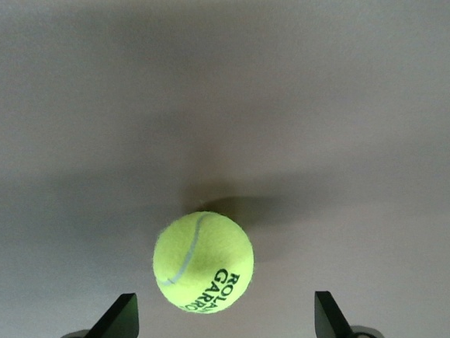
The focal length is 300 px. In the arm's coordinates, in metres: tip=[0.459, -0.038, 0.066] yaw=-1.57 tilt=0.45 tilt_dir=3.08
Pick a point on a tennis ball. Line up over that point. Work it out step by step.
Tennis ball: pixel (203, 252)
Spot straight below the gripper: (228, 277)
Gap right in the image ~ -0.014 m
Gap up in the image ~ 0.014 m
Image right, in the arm's axes = (cos(yaw), sin(yaw)) = (cos(-1.57), sin(-1.57)) = (0.001, -1.000)
Image up, in the arm's axes = (-sin(yaw), cos(yaw)) = (1.000, 0.001)
Move = gap right * image right + gap up * image up = -0.014 * (0.001, -1.000) + 0.014 * (1.000, 0.001) = (0.014, 0.014) m
Goal = tip + move = (0.459, -0.038) + (0.014, 0.014) = (0.473, -0.024) m
Distance to move = sqrt(0.014**2 + 0.014**2) = 0.01980 m
Lined up before the move (within 0.02 m)? 0.01980 < 0.02, so yes
